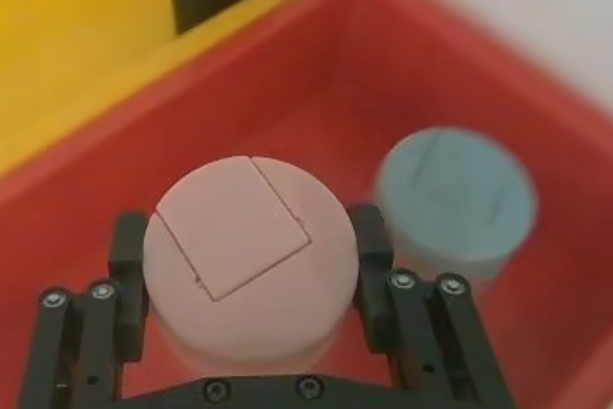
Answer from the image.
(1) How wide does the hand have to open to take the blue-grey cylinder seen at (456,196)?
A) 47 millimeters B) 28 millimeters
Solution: A)
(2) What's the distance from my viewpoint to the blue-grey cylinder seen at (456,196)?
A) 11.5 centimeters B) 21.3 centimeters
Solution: B)
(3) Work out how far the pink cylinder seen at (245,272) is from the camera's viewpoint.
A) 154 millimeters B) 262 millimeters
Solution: A)
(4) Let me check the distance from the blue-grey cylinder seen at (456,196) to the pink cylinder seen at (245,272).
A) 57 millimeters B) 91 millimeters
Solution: B)
